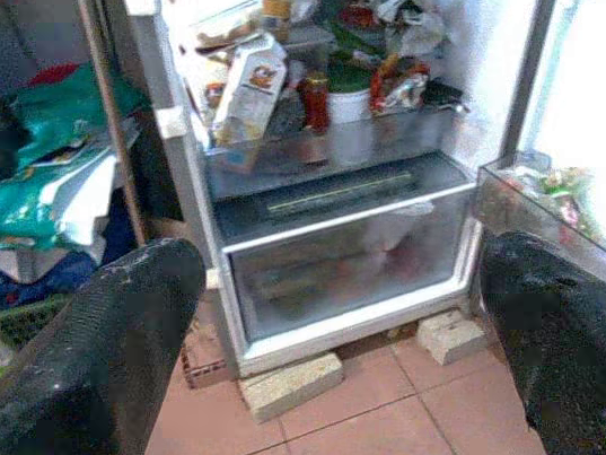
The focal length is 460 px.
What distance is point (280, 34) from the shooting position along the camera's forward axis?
75.5cm

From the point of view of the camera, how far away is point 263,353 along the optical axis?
34.02 inches

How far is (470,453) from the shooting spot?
2.663 feet

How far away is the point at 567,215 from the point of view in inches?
24.38

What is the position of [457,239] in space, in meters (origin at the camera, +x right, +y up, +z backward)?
(0.303, -0.024, -0.892)

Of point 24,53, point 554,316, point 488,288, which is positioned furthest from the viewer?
point 24,53

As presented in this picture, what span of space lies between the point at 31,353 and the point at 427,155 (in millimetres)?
897

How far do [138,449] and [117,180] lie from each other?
75.5 cm

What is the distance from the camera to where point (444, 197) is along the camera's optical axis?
0.799 metres

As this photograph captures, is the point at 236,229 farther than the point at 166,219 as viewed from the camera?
No

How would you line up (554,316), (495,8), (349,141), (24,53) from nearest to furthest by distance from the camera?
(554,316), (495,8), (349,141), (24,53)

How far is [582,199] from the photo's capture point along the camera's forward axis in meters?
0.611

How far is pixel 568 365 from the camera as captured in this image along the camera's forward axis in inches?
2.68

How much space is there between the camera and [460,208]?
32.74 inches

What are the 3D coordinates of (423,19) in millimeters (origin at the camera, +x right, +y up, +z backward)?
(196, 337, -745)

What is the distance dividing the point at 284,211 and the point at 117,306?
0.726m

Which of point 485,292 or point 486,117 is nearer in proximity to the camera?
point 485,292

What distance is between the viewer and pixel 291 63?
0.745 meters

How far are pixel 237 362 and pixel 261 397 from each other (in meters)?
0.085

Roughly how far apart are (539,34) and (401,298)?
1.743 ft

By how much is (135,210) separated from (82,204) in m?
0.115

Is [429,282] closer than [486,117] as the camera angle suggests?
No

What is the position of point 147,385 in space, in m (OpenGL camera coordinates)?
(-0.026, -0.026, -0.075)
